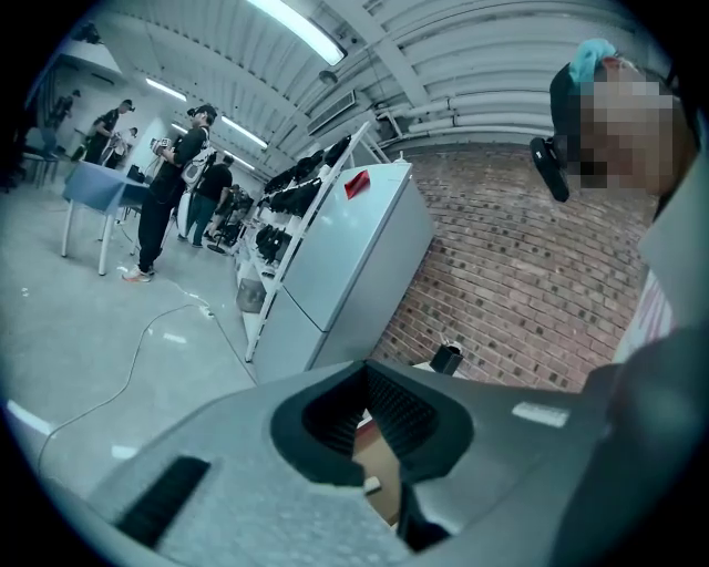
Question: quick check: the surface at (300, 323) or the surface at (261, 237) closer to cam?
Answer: surface at (300, 323)

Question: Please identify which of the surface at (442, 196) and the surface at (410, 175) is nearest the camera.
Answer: surface at (410, 175)

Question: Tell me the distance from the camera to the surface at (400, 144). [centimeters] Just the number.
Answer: 169.3

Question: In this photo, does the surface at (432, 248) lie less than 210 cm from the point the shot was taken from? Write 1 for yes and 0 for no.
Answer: 1

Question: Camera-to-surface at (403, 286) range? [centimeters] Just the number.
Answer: 103.1

